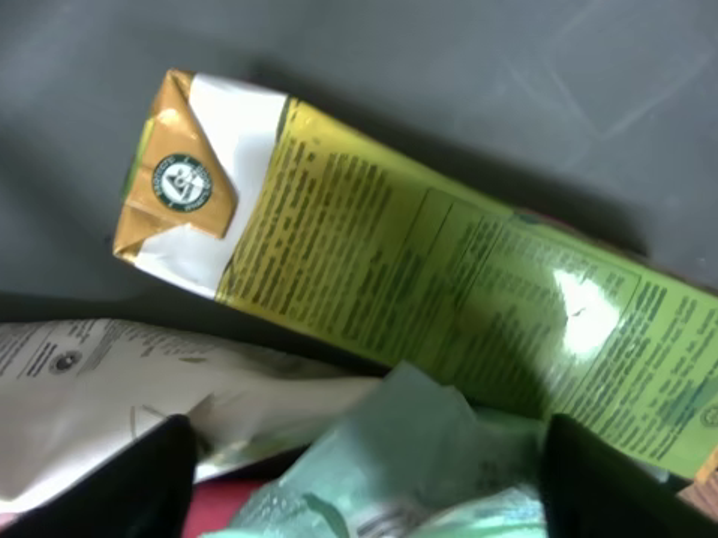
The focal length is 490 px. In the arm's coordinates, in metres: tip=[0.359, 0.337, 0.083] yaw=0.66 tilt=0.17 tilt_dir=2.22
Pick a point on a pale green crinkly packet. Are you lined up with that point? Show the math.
Pale green crinkly packet: pixel (433, 439)
Going straight down, the gripper lands at: (356, 442)
Error right in the picture ≈ 0.014 m
Error up in the picture ≈ 0.006 m
Picture right, in the arm's axes = (cos(yaw), sin(yaw)) = (cos(0.66), sin(0.66)) = (0.790, 0.613)
Picture up, in the arm's axes = (-sin(yaw), cos(yaw)) = (-0.613, 0.790)
Move = error right × picture right + error up × picture up = 0.014 × (0.790, 0.613) + 0.006 × (-0.613, 0.790) = (0.007, 0.013) m
New position = tip + move = (0.359, 0.337) + (0.007, 0.013) = (0.366, 0.350) m
Length of the move = √(0.007² + 0.013²) = 0.015 m
Lined up (within 0.02 m)? 0.015 < 0.02, so yes
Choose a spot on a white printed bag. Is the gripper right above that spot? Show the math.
White printed bag: pixel (29, 379)
Going straight down, the gripper lands at: (356, 442)
Error right in the picture ≈ -0.085 m
Error up in the picture ≈ -0.004 m
Picture right, in the arm's axes = (cos(yaw), sin(yaw)) = (cos(0.66), sin(0.66)) = (0.790, 0.613)
Picture up, in the arm's axes = (-sin(yaw), cos(yaw)) = (-0.613, 0.790)
Move = error right × picture right + error up × picture up = -0.085 × (0.790, 0.613) + (-0.004) × (-0.613, 0.790) = (-0.065, -0.055) m
New position = tip + move = (0.359, 0.337) + (-0.065, -0.055) = (0.294, 0.282) m
Length of the move = √((-0.065)² + (-0.055)²) = 0.085 m
Lined up (within 0.02 m)? 0.085 ≥ 0.02, so no
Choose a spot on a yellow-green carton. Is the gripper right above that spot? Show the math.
Yellow-green carton: pixel (480, 283)
Going straight down, the gripper lands at: (356, 442)
Error right in the picture ≈ 0.025 m
Error up in the picture ≈ 0.027 m
Picture right, in the arm's axes = (cos(yaw), sin(yaw)) = (cos(0.66), sin(0.66)) = (0.790, 0.613)
Picture up, in the arm's axes = (-sin(yaw), cos(yaw)) = (-0.613, 0.790)
Move = error right × picture right + error up × picture up = 0.025 × (0.790, 0.613) + 0.027 × (-0.613, 0.790) = (0.003, 0.037) m
New position = tip + move = (0.359, 0.337) + (0.003, 0.037) = (0.362, 0.374) m
Length of the move = √(0.003² + 0.037²) = 0.037 m
Lined up (within 0.02 m)? 0.037 ≥ 0.02, so no
